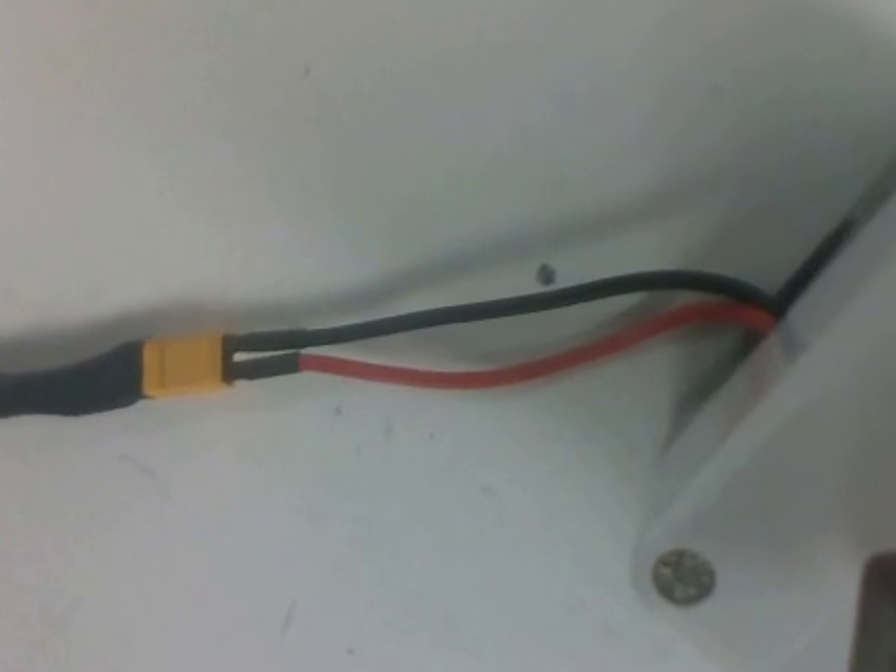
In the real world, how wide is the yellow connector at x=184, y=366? 1 centimeter
